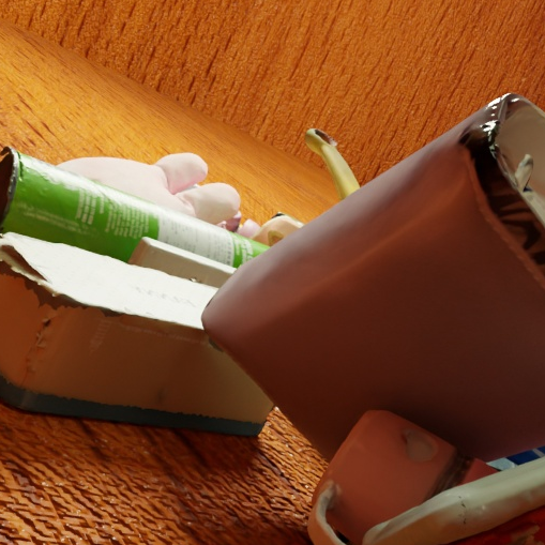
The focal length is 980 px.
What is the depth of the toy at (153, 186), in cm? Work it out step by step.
Endpoints: (60, 163), (238, 225)
Actual size ~ 15.1 cm
Apparent size = sqrt((238 - 60)**2 + (225 - 163)**2) = 188 px
Depth = focal length * actual size / apparent size = 980 * 15.1 / 188 = 78.7 cm
